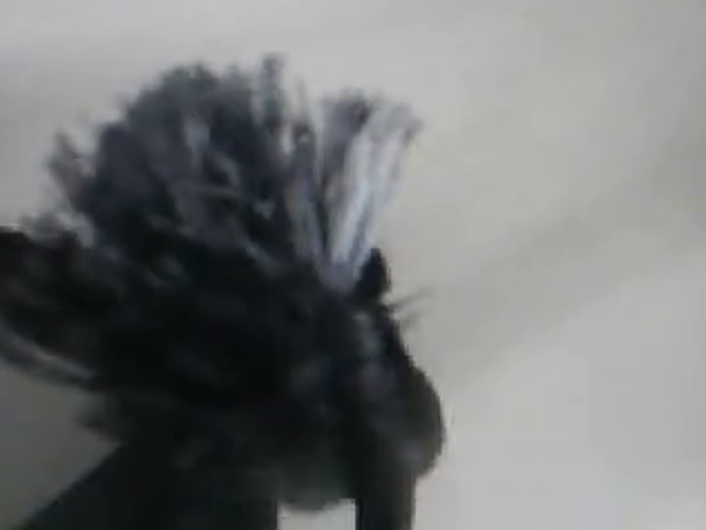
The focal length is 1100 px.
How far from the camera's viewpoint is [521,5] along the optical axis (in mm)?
197

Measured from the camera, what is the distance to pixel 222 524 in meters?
0.102

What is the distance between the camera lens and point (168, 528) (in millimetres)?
89

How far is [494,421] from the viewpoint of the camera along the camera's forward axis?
210 mm
